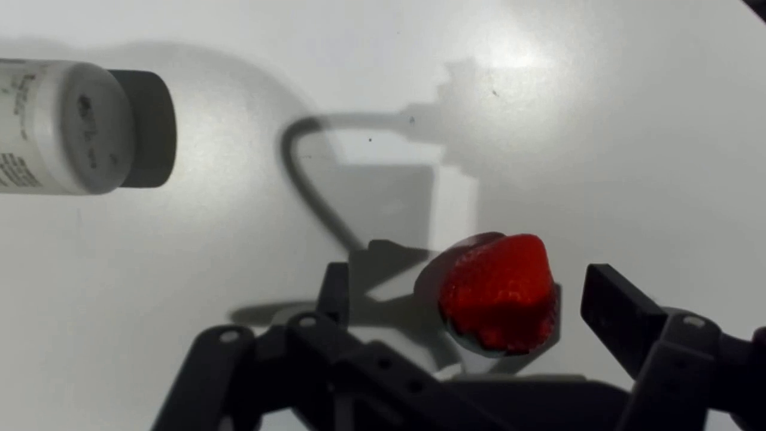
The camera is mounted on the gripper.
What width must the gripper clear to close on the red strawberry? Don't use digits.
Answer: four centimetres
Need depth of the red strawberry from the camera. Don't use digits.
Answer: sixteen centimetres
